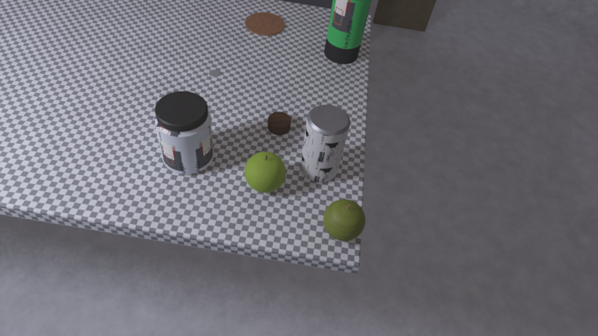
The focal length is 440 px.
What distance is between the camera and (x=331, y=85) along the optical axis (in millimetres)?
899

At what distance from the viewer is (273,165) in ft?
2.201

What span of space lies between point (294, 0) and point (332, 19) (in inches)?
48.54

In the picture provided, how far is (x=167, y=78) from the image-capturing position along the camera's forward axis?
2.827 ft

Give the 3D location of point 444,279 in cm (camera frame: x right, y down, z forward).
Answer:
(52.8, 40.5, 157.9)

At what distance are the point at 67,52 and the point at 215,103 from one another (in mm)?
332

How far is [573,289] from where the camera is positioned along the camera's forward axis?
160.7cm

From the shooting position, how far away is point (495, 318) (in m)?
1.504

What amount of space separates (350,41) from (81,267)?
3.870ft

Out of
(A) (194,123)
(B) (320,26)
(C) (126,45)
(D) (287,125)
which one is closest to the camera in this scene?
(A) (194,123)

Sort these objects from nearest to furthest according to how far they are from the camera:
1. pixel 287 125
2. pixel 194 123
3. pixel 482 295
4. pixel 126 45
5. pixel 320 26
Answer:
pixel 194 123 < pixel 287 125 < pixel 126 45 < pixel 320 26 < pixel 482 295

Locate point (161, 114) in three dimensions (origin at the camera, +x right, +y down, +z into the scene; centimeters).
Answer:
(-20.1, -7.9, 63.9)

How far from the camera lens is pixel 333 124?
2.134 feet

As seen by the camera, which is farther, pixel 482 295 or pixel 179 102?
pixel 482 295

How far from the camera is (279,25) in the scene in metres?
1.012

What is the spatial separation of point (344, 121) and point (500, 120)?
1.786 m

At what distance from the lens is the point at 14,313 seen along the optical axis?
1358 mm

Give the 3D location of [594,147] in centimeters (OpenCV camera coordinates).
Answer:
(143.3, -9.9, 211.1)

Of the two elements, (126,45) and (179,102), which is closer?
(179,102)

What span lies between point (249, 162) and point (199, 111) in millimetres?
108

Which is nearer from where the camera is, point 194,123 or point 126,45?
point 194,123

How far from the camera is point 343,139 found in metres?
0.661

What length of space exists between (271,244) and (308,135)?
0.173 m
